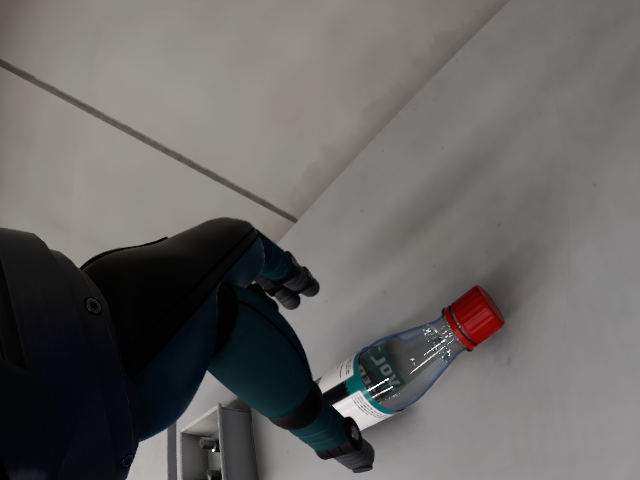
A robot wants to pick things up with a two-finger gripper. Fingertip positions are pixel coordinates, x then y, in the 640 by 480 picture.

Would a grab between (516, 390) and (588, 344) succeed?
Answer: No

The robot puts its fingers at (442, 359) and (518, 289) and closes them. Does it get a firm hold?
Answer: Yes

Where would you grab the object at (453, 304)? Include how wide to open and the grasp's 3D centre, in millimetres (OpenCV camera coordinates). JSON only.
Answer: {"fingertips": [[446, 347], [512, 299]], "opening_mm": 59, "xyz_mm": [110, 59, 196]}

